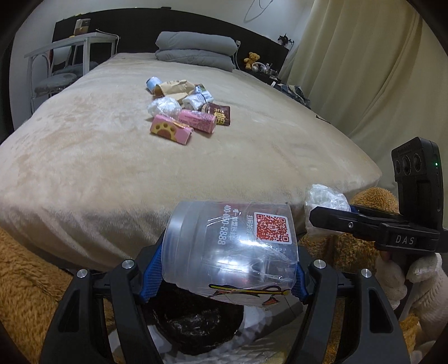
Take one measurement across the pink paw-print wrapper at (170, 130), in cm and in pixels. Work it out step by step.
Physical size ~ 2.8 cm
Edges: (167, 139), (174, 120)
Size in pixels = sqrt((174 - 167)**2 + (139 - 120)**2) = 20 px
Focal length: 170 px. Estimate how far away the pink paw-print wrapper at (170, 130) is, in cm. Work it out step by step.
Distance = focal length * physical size / size in pixels = 170 * 2.8 / 20 = 23.8 cm
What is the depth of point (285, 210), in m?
0.096
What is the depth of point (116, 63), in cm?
67.3
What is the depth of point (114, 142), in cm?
19.7
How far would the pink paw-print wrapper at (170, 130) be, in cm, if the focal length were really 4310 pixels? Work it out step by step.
Distance = focal length * physical size / size in pixels = 4310 * 2.8 / 20 = 603.4 cm
